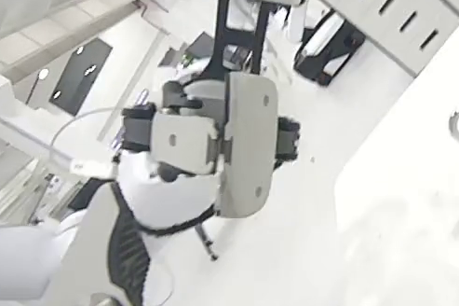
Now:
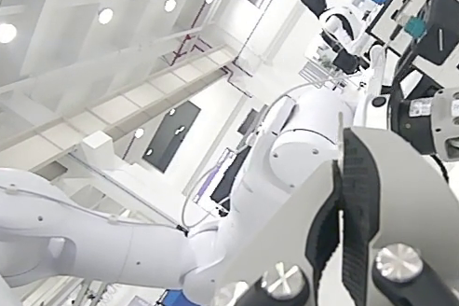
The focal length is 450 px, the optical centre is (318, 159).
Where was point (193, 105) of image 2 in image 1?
[103, 43]
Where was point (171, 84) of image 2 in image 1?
[76, 19]
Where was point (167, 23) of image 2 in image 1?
out of view
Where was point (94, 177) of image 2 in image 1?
out of view
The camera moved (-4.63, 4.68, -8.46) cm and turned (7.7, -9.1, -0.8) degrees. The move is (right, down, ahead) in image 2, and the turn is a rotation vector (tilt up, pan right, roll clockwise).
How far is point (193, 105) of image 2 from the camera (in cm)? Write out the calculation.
Same point in image 1: (103, 43)
Lens distortion: small
Corrected for the turn = (103, 43) rotated by (-7.7, 9.1, 0.8) degrees = (190, 108)
Parallax in x = 190 − 193 = -3 px, too small to triangulate
Estimated depth ≈ 577.2 cm
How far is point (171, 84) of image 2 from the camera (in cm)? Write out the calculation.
Same point in image 1: (76, 19)
Lens distortion: too large to triangulate
Estimated depth ≈ 581.0 cm
